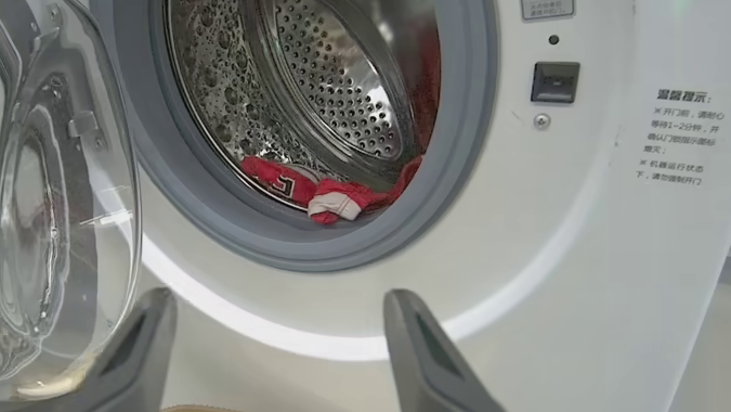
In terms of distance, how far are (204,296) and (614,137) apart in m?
0.353

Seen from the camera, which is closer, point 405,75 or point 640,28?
point 640,28

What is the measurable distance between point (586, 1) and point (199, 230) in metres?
0.323

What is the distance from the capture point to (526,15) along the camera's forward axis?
29.0 centimetres

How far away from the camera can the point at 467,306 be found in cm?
37.9

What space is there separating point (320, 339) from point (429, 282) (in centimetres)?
12.0

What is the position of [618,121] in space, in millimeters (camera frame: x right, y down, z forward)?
(117, -38, 281)

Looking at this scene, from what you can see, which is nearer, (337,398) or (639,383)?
(639,383)

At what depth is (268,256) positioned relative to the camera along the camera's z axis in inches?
17.19

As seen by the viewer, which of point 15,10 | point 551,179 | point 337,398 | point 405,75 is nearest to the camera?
point 15,10

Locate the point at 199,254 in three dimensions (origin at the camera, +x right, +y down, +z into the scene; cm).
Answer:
(-15.1, 4.4, 47.3)

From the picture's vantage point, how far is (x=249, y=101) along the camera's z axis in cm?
68.4

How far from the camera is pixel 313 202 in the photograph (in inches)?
18.30

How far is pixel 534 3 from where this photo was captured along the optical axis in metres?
0.286

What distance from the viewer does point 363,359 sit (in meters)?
0.422

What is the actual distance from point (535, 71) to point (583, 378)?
0.188 m

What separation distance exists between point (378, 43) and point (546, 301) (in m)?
0.453

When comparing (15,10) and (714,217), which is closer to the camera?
(15,10)

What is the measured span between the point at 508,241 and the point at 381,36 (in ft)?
1.383

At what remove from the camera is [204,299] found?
48.2 cm

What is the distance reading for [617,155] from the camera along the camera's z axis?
286 millimetres

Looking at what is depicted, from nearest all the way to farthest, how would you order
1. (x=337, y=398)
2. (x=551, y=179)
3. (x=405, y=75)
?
(x=551, y=179), (x=337, y=398), (x=405, y=75)

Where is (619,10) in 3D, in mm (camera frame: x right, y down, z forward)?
(110, -86, 268)
